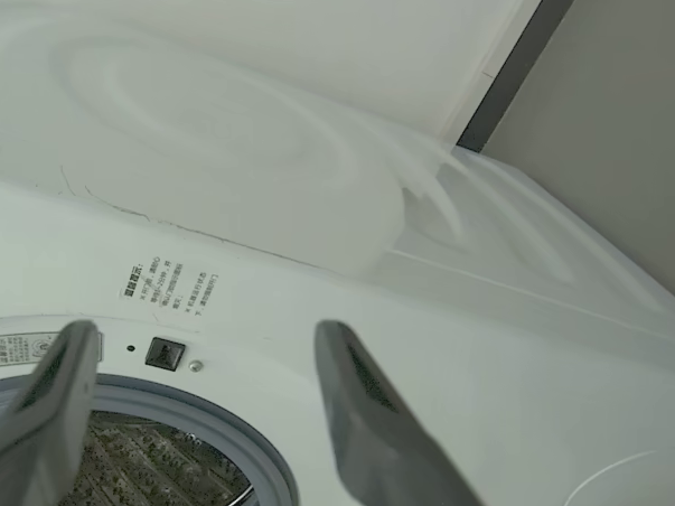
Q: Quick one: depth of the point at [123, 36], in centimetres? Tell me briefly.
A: The z-distance from the camera to the point at [123, 36] is 61.3 cm.
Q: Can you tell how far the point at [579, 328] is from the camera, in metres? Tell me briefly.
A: The distance from the camera to the point at [579, 328] is 0.410 m.
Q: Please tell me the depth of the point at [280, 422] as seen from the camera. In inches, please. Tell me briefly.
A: The z-distance from the camera to the point at [280, 422] is 15.6 in.
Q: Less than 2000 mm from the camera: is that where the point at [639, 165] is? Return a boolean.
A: true
